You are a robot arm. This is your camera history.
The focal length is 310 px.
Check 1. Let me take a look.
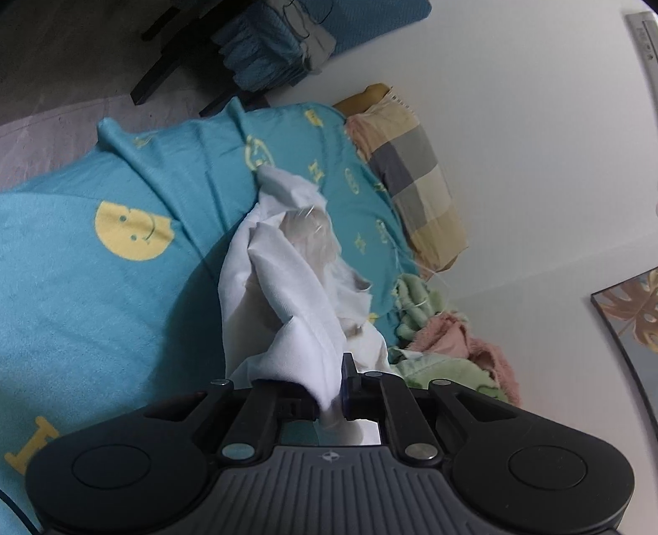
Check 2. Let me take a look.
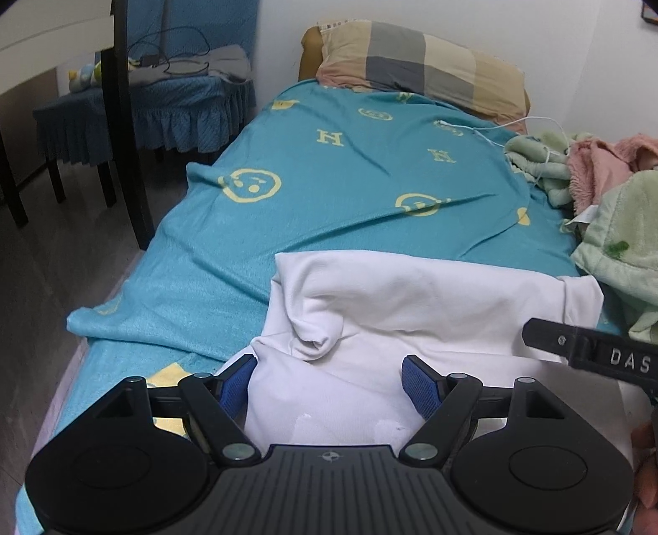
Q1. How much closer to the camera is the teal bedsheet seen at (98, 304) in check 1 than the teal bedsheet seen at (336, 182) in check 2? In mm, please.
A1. 179 millimetres

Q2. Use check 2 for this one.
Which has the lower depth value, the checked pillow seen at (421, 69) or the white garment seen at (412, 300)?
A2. the white garment

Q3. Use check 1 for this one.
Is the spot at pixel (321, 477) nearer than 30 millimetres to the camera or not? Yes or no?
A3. no

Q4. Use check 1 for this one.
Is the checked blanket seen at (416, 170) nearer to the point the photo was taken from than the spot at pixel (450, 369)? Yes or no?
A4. no

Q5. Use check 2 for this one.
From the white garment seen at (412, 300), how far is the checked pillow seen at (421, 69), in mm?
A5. 848 millimetres

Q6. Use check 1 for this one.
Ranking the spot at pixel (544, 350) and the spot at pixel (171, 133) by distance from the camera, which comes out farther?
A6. the spot at pixel (544, 350)

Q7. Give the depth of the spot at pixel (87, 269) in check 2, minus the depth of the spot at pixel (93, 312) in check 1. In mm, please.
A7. 532 millimetres

